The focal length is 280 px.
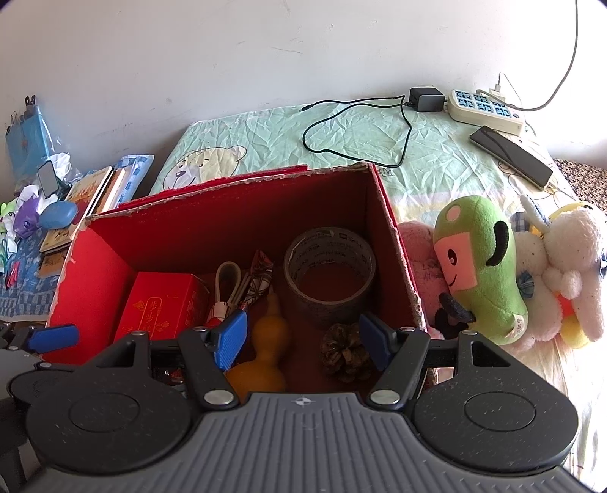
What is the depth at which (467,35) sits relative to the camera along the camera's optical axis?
1.238 feet

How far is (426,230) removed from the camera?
0.830 feet

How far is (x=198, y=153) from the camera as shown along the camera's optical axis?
48.6 cm

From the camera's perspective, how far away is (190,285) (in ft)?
0.869

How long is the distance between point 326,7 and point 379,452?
57.5 cm

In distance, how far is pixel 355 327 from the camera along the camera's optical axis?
8.99 inches

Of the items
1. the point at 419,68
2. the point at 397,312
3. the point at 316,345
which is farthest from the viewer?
the point at 419,68

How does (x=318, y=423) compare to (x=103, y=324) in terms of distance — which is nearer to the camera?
(x=318, y=423)

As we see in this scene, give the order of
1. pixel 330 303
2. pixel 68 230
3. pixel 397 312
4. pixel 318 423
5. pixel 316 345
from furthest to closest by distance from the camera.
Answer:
pixel 68 230, pixel 316 345, pixel 330 303, pixel 397 312, pixel 318 423

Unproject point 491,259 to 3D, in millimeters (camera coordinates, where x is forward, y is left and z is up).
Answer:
(177, -138, -11)

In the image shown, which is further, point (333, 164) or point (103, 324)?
point (333, 164)

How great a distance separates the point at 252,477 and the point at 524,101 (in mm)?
800

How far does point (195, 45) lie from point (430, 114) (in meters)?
0.486

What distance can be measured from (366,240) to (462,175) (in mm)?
223

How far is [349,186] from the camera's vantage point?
22.7 cm

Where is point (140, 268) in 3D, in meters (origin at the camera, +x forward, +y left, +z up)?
(0.308, 0.203, -0.029)

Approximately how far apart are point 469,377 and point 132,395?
83 mm

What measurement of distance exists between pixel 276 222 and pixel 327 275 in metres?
0.085

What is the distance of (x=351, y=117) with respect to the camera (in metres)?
0.491

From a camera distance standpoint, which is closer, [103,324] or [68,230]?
[103,324]

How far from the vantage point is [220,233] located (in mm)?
266

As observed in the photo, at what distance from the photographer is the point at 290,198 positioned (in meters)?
0.237

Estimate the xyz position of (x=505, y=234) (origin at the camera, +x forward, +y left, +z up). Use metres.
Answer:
(0.158, -0.137, 0.007)
